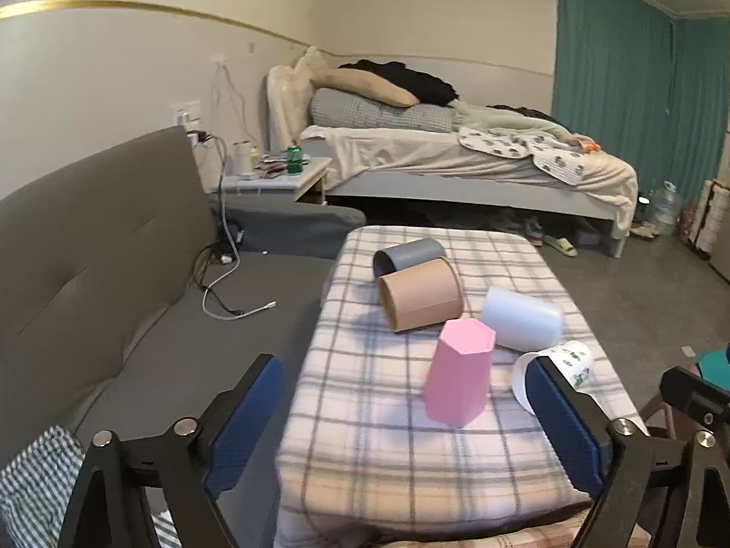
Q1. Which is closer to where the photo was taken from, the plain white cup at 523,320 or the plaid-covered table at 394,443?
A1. plaid-covered table

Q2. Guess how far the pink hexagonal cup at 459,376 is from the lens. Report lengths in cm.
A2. 28

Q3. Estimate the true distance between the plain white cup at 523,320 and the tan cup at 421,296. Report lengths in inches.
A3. 5

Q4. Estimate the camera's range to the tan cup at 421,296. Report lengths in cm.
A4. 40

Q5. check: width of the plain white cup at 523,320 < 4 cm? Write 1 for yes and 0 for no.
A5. 0

